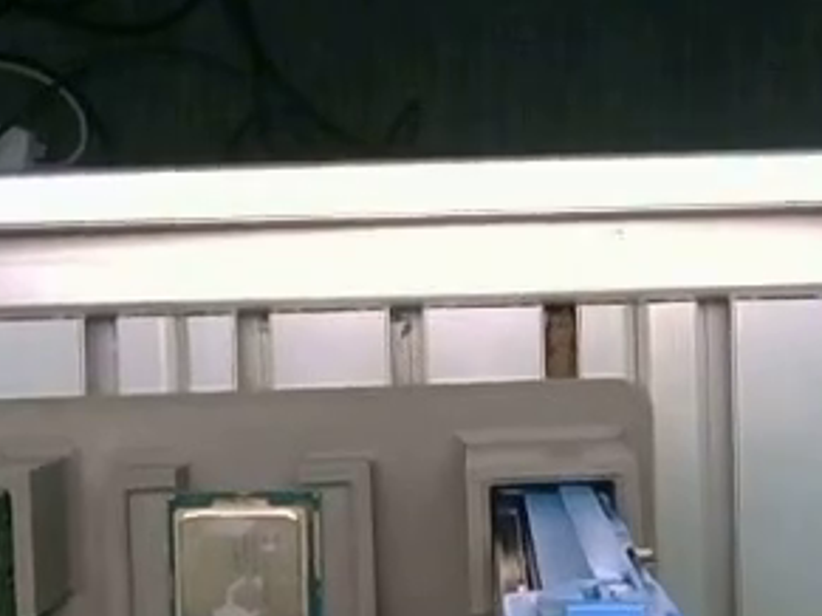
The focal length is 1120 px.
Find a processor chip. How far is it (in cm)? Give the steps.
Pixel: (244, 546)
Edges: (174, 571), (315, 567)
Size in pixels = √((315 − 174)² + (571 − 567)²) = 141 px
Physical size ≈ 3.4 cm
Distance from the camera = focal length × physical size / size in pixels = 1120 × 3.4 / 141 = 27.0 cm
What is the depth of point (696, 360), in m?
0.289
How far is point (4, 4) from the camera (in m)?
1.088
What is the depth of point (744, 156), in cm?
28.9
